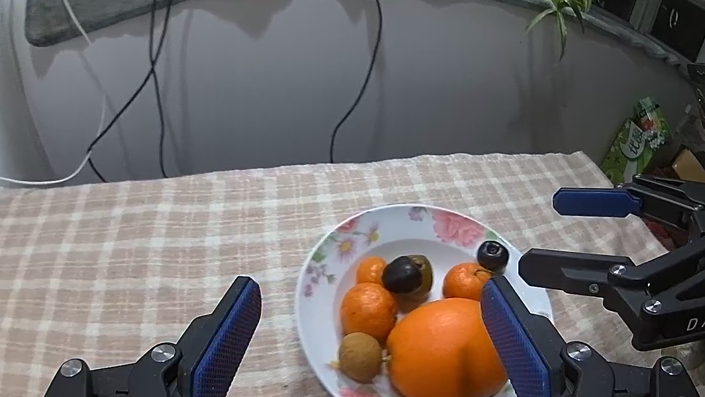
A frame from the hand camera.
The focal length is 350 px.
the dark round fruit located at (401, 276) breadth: 0.9 inches
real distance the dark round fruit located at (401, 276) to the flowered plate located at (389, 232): 2.3 inches
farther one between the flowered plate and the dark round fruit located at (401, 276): The flowered plate
